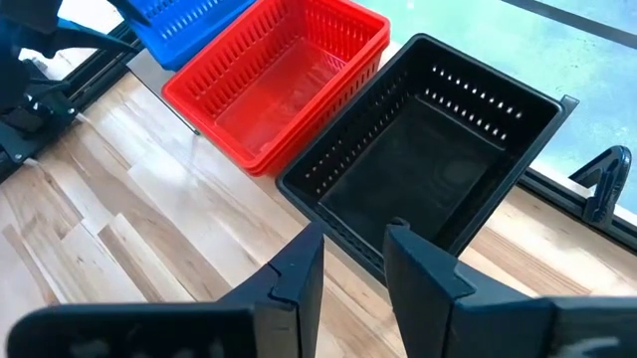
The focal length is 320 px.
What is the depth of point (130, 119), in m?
0.540
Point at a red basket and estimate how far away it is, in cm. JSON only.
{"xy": [260, 90], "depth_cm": 31.8}
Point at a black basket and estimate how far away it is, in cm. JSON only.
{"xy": [419, 158], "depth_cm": 25.7}
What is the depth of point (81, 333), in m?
0.034
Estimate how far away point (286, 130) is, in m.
0.220
